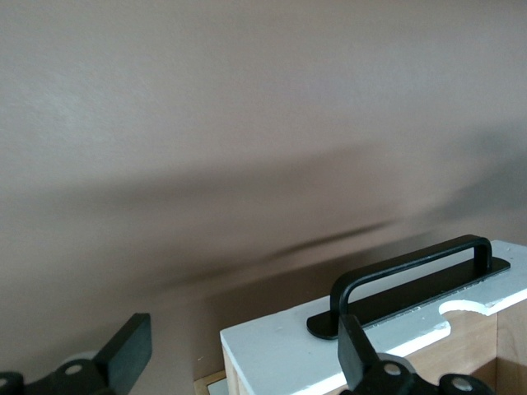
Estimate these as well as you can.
Left or right of the claw is the black handle at (412, 280)? Tell me briefly.

Right, that's it.

How far back from the lens is the black handle at (412, 280)? Roughly is fine. Tell me briefly.

27 centimetres from the camera.

